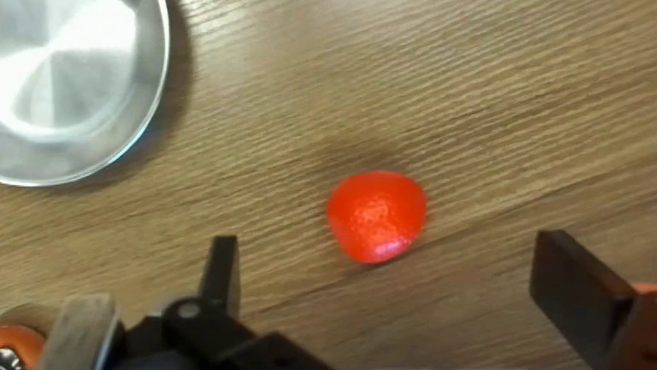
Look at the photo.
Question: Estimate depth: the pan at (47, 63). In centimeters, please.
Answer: 27.6 centimeters

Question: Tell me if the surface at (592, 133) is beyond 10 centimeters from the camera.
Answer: yes

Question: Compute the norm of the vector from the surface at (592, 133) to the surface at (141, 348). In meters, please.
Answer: 0.252 meters

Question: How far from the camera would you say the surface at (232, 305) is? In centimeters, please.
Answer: 13.0 centimeters

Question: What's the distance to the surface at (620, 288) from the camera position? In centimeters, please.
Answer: 13.2 centimeters

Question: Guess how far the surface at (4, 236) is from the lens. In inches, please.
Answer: 11.3 inches

